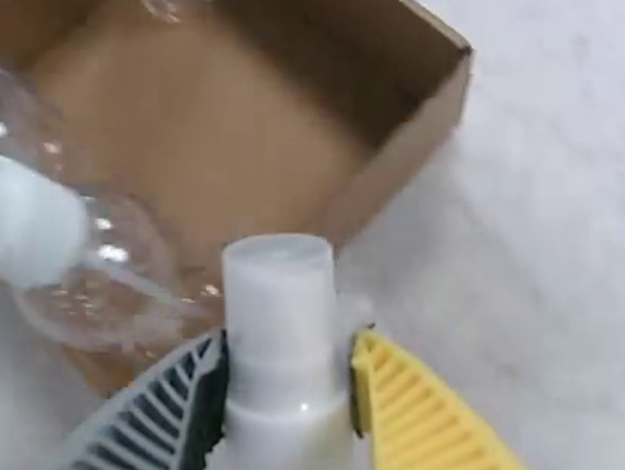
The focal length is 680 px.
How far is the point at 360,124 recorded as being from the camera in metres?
0.263

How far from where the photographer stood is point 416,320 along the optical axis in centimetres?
23.8

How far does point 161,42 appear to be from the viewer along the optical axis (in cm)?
28.9

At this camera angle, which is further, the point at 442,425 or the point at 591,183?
the point at 591,183

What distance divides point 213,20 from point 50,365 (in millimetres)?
156

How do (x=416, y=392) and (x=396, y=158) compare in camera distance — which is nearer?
(x=416, y=392)

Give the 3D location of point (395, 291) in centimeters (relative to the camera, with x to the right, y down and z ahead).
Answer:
(2.9, 2.0, 24.1)

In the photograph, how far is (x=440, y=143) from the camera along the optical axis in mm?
247

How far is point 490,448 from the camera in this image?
0.097 metres

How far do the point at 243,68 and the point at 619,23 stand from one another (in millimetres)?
143

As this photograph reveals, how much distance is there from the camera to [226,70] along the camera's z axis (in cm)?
28.1

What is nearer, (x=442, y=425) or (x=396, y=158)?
(x=442, y=425)

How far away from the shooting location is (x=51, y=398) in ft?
0.863

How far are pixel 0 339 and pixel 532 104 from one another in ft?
0.740

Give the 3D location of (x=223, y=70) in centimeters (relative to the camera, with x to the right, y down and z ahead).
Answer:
(-3.7, -6.8, 28.1)

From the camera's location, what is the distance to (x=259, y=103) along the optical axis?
27.4 centimetres

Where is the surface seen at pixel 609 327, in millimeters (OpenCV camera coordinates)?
(97, 30, 223)

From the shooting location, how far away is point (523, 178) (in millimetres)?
240

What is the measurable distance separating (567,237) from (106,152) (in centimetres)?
18.0

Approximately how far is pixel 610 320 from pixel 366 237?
0.281ft

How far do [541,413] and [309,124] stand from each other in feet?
0.442
